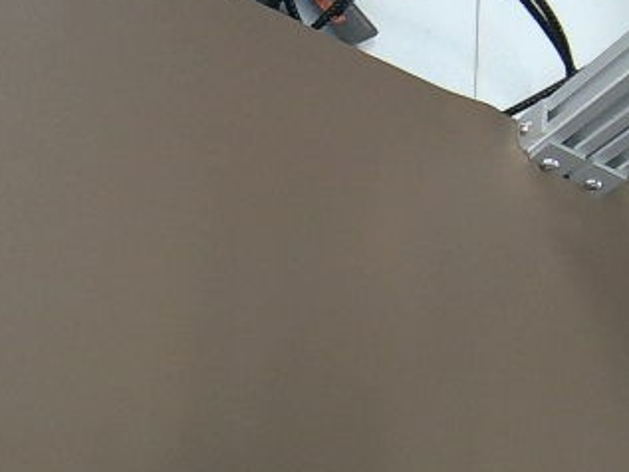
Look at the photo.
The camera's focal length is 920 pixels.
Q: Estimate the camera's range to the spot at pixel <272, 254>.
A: ~443 mm
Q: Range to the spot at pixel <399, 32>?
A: ~687 mm
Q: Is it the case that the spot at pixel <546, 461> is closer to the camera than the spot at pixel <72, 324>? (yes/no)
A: no
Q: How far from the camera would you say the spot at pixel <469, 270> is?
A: ~502 mm
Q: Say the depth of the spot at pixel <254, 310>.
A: ~422 mm
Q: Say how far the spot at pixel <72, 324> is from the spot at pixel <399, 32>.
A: ~396 mm
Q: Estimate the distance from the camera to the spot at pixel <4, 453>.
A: ~334 mm
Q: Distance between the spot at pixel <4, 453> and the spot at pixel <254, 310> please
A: ~132 mm
